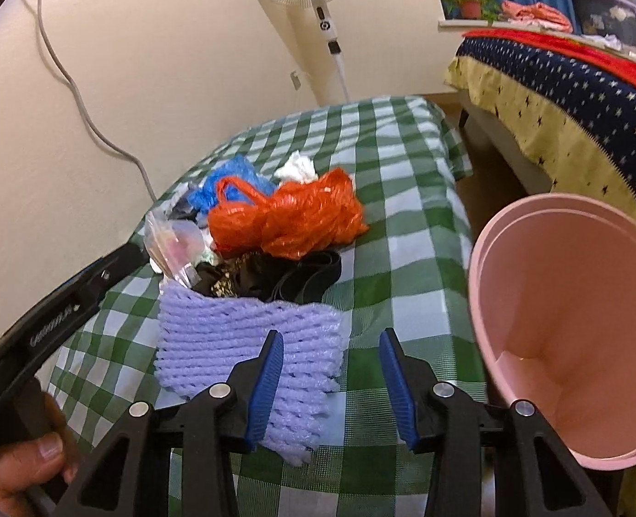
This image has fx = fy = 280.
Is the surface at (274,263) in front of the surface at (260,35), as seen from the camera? yes
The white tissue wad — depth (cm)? 29.9
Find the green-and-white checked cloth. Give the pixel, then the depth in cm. (399,253), 19.5 centimetres
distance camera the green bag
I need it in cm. not in view
